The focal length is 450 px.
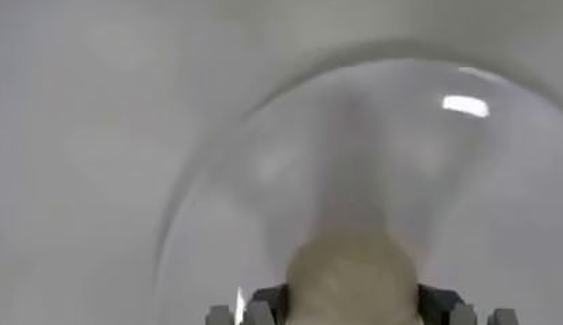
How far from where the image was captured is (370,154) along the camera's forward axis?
286mm

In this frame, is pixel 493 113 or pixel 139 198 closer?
pixel 493 113

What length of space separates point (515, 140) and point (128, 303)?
0.884 ft

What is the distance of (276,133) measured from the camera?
0.921 feet

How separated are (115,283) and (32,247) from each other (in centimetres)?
5.7

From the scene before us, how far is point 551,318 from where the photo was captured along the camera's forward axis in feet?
0.890

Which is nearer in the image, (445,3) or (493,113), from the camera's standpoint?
(493,113)

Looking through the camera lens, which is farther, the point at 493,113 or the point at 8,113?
the point at 8,113

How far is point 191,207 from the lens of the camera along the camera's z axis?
278mm

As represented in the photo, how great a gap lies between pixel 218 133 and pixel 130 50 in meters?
0.080

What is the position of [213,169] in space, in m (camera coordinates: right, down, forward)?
(-0.041, 0.005, 0.280)

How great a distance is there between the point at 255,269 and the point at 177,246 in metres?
0.050

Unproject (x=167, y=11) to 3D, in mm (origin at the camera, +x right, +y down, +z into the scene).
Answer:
(-74, -99, 313)

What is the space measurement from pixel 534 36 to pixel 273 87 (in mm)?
185

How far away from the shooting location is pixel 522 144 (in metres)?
0.274

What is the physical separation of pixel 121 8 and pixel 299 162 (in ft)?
0.514

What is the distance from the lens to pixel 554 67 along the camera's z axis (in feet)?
0.971

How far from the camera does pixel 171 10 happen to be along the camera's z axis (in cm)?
31.3

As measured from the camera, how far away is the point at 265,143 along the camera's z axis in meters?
0.281

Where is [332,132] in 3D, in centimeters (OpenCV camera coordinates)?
(3.3, -1.9, 28.4)

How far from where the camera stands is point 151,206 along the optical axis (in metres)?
0.299
